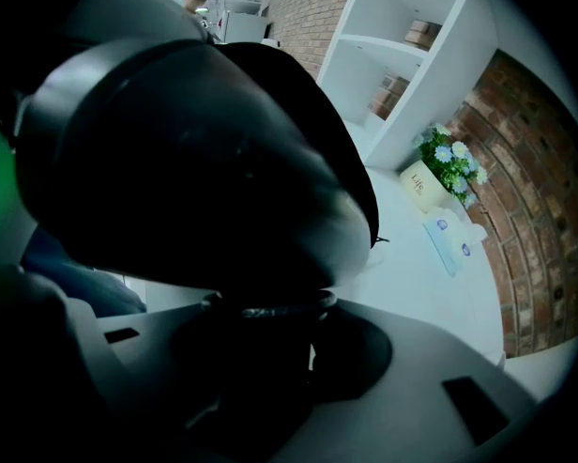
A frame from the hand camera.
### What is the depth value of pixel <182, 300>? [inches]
Around 3.8 in.

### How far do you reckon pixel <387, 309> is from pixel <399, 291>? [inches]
Around 1.4 in.

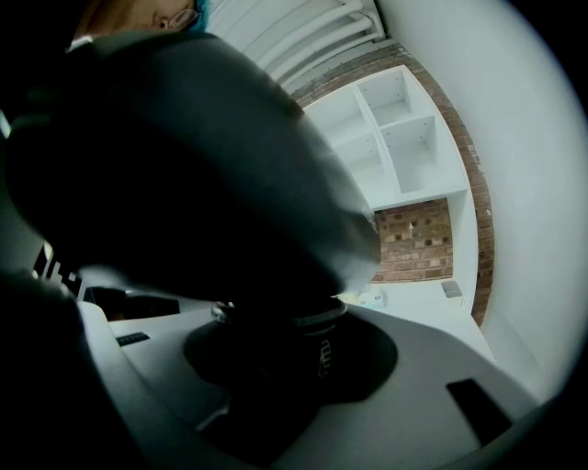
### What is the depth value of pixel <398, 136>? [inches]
Around 19.3 in.

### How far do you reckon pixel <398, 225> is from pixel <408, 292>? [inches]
Around 15.3 in.

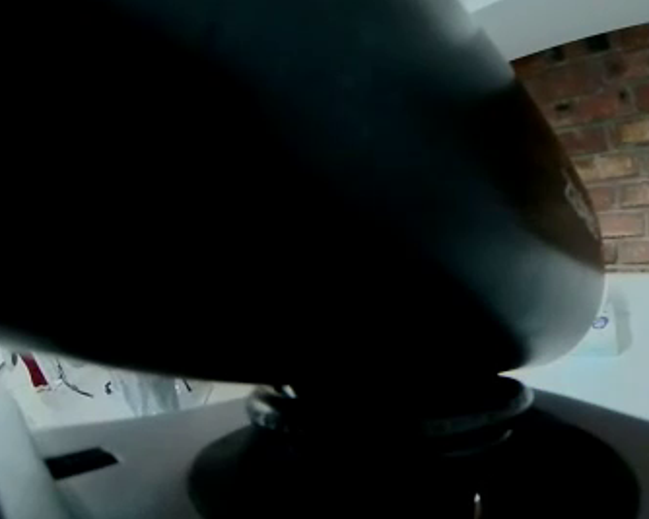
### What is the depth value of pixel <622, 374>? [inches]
Around 10.5 in.

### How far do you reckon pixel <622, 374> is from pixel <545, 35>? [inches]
Around 20.9 in.

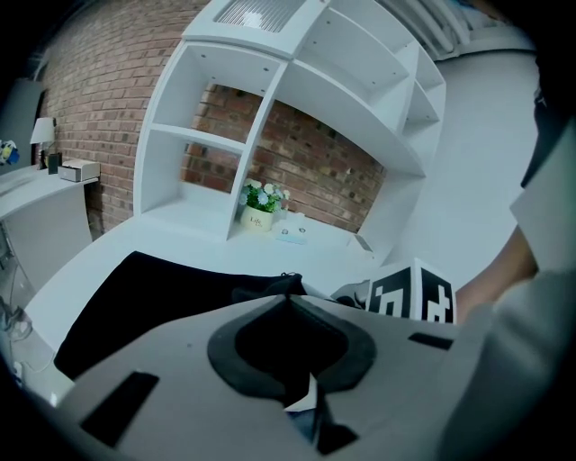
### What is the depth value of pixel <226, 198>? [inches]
Around 20.6 in.

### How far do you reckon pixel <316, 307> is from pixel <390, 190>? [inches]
Around 32.0 in.

